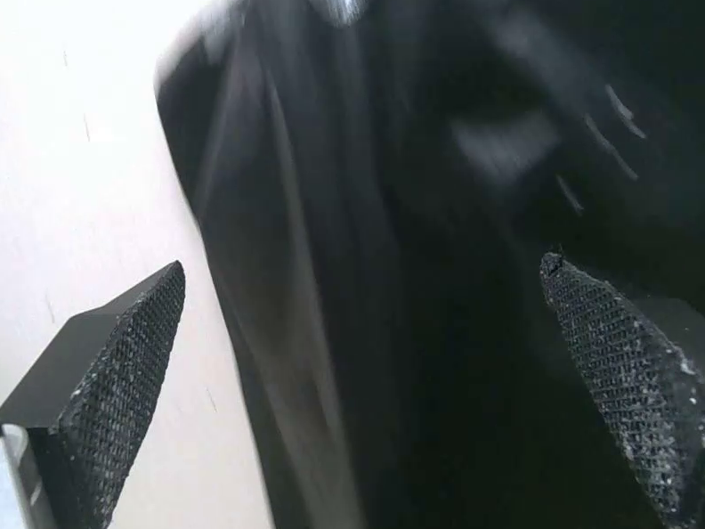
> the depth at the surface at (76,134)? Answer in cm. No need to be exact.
30 centimetres
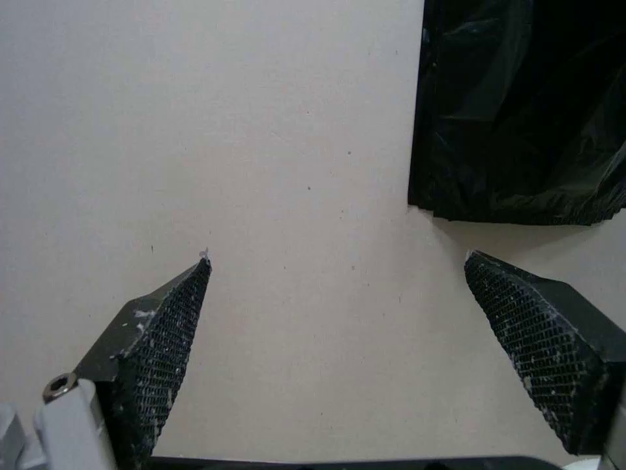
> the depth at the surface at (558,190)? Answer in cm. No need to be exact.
42 centimetres
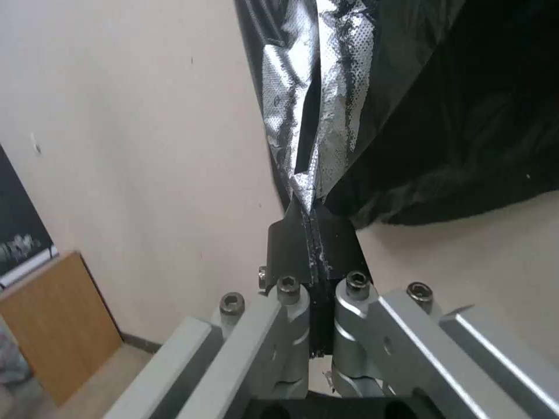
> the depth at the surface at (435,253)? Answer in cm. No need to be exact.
38 centimetres
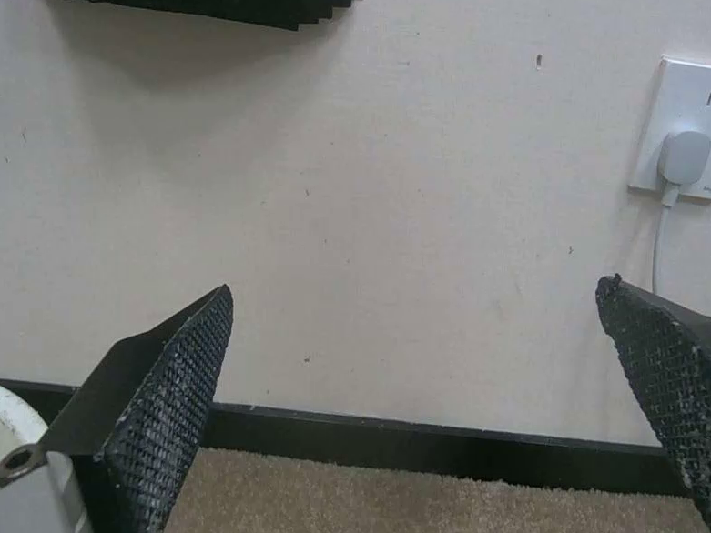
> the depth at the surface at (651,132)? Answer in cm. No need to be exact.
38 centimetres
